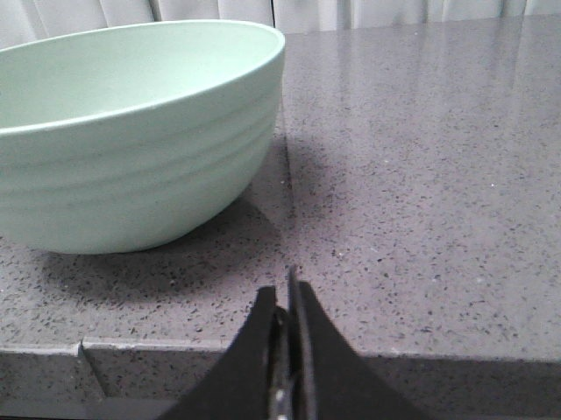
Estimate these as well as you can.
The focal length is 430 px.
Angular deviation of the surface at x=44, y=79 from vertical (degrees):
12
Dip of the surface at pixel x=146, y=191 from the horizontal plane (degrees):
74
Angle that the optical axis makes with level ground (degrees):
33
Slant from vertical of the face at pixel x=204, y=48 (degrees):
12
